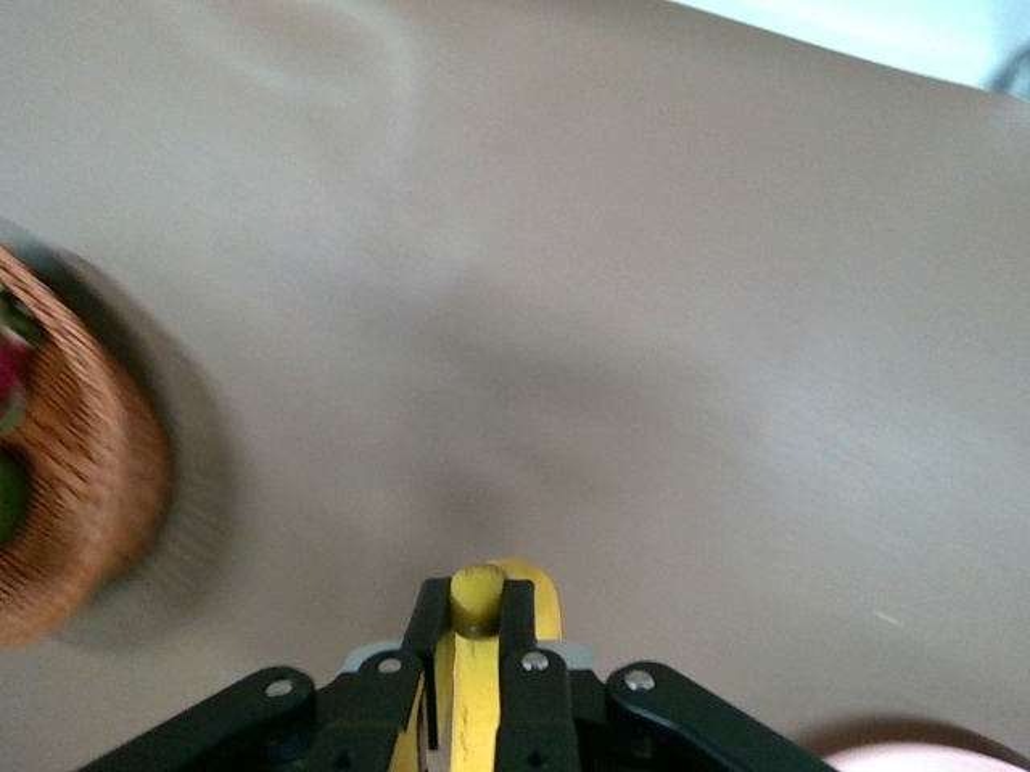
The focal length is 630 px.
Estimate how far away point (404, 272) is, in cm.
40.9
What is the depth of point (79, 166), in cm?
48.1
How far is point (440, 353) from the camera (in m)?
0.402
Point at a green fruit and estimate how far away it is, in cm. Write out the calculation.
Position in the image: (16, 489)
Edge pixels: (15, 459), (15, 531)
Apparent size = 531 − 459 = 72 px
Real size ≈ 5.3 cm
Depth = focal length × real size ÷ apparent size = 630 × 5.3 ÷ 72 = 46.4 cm
